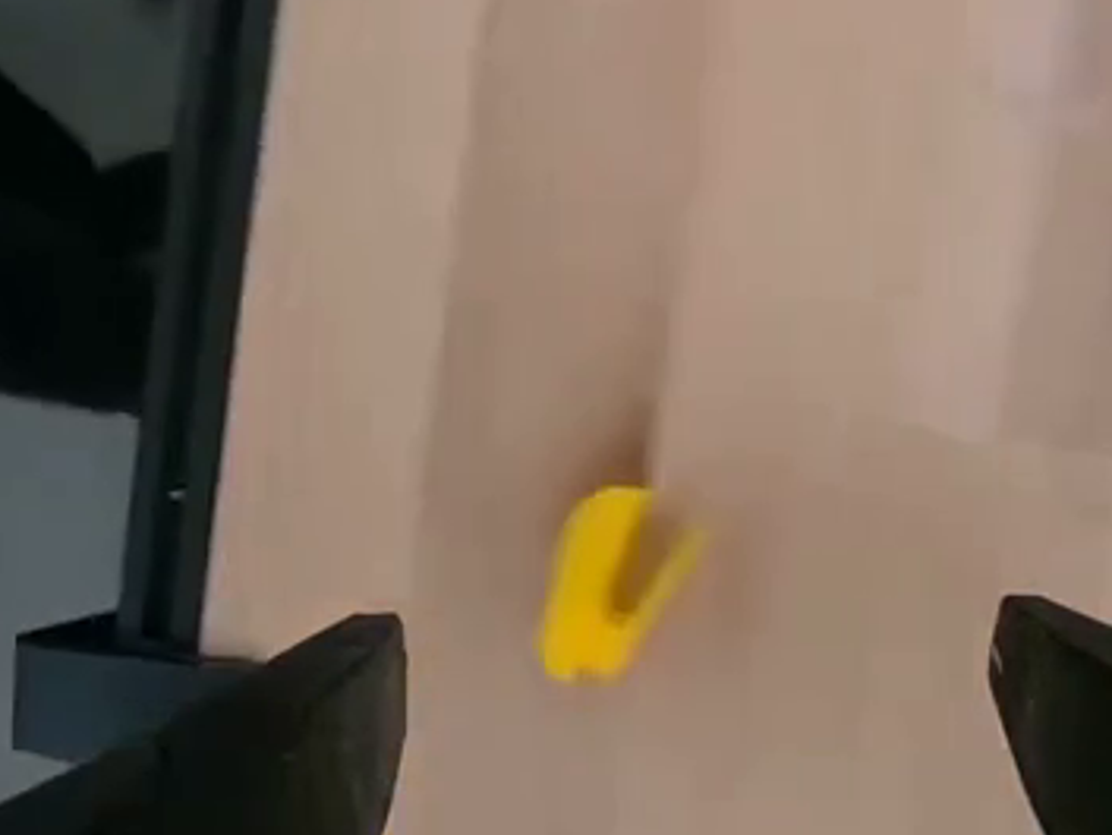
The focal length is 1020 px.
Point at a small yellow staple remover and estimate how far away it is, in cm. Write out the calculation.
Position in the image: (609, 578)
Edge pixels: (547, 671), (651, 509)
Span in the image = sqrt((651 - 547)^2 + (671 - 509)^2) = 193 px
Actual span: about 3.8 cm
Distance from the camera = focal length * actual span / span in the image = 1020 * 3.8 / 193 = 20.1 cm
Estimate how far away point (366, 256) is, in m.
0.212
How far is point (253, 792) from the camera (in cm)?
6.9
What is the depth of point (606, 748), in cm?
20.7
